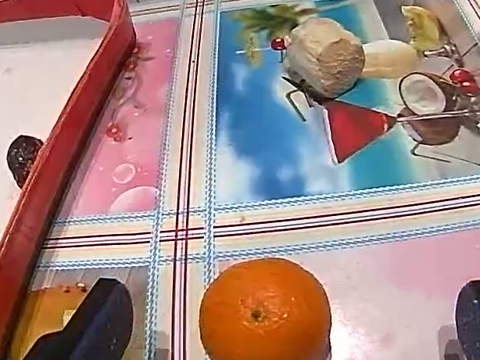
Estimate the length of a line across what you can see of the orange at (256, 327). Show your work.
Actual size ~ 3.5 cm
Opposite edges: (201, 336), (331, 317)
Size in the image = sqrt((331 - 201)**2 + (336 - 317)**2) = 131 px
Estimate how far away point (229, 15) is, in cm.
24.8
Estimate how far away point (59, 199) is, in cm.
17.9
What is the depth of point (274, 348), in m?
0.114
